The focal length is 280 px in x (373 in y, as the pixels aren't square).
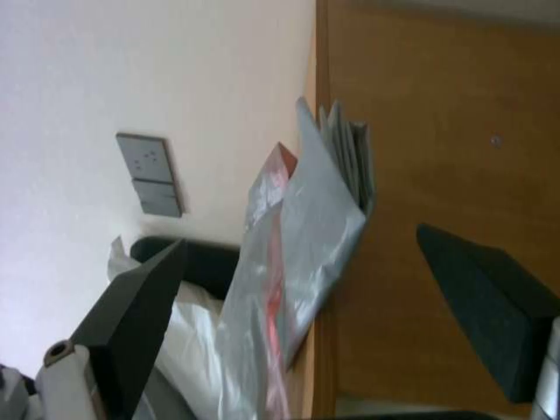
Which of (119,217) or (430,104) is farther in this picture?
(119,217)

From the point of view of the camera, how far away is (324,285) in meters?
0.137

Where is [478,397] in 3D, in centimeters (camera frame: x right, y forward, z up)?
(10.4, 14.9, -7.4)

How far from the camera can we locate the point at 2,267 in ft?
2.916

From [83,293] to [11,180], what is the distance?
0.457 meters

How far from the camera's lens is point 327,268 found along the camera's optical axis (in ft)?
0.433

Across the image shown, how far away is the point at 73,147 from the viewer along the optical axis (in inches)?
21.24

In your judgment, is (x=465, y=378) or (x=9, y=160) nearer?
(x=465, y=378)

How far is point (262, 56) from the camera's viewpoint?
401 millimetres

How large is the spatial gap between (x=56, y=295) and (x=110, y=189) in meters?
0.639

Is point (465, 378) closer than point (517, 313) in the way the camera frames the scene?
No

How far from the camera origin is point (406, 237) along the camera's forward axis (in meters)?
0.189

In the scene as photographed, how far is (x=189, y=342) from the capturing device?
0.648 m

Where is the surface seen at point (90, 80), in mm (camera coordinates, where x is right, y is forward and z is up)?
(-301, 442, 155)

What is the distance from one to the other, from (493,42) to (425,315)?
0.297 m

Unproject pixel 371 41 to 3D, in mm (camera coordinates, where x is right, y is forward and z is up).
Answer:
(96, 300, 135)

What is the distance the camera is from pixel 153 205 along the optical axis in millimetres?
627

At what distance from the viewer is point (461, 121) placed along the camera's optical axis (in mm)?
254

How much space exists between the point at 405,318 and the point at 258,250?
104 millimetres

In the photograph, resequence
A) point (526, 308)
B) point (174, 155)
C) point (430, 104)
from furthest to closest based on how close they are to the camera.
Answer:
point (174, 155) > point (430, 104) > point (526, 308)

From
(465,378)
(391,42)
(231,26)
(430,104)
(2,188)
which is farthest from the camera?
(2,188)

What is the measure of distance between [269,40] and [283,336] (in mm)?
316

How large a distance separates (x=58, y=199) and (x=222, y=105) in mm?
476
